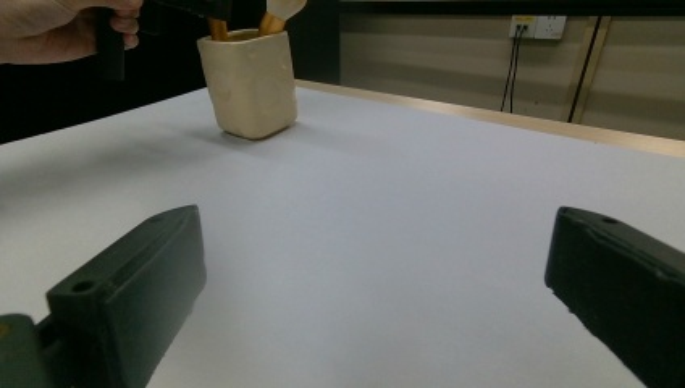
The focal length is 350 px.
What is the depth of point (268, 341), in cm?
18.1
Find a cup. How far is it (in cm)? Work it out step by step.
Location: (249, 80)
Opposite edges: (209, 93), (293, 75)
Span in the image = √((293 - 209)² + (93 - 75)²) = 86 px
Actual span ≈ 9.7 cm
Depth = focal length · actual span / span in the image = 350 · 9.7 / 86 = 39.5 cm
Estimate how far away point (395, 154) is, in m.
0.355
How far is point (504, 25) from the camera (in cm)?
129.0
